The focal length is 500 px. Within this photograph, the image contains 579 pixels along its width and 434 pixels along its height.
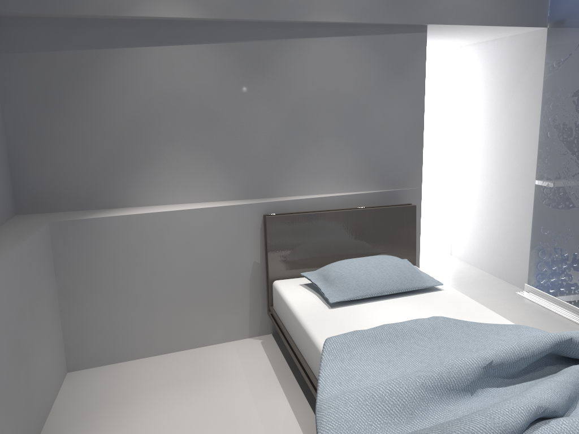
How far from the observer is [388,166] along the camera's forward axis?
349 centimetres

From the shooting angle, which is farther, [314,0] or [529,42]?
[529,42]

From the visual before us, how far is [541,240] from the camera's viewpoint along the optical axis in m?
3.77

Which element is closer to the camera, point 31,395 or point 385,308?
point 31,395

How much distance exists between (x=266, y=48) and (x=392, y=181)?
124 centimetres

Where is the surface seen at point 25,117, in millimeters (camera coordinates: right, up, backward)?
(-1502, 567, -2849)

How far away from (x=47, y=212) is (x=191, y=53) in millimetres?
1281

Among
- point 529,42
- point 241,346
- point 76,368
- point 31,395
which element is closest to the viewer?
point 31,395

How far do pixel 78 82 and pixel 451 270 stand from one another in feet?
11.2

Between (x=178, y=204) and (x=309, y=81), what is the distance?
115 cm

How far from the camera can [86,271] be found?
9.35ft

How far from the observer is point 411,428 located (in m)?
1.61

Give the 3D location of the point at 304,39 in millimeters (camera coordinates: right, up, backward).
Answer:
(95, 1123, -3166)

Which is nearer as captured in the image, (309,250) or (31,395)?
(31,395)

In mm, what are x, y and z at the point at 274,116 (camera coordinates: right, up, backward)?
(-96, 647, -3213)

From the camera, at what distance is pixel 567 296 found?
3.57 metres

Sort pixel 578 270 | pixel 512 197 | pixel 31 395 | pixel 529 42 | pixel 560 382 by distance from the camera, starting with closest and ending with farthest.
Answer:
pixel 560 382, pixel 31 395, pixel 578 270, pixel 529 42, pixel 512 197

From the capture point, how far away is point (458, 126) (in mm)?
4744

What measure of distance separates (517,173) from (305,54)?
2031mm

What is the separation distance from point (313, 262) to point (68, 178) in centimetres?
158

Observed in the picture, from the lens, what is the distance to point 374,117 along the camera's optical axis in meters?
3.39

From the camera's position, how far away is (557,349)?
193 centimetres

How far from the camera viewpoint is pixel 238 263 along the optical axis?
3179mm
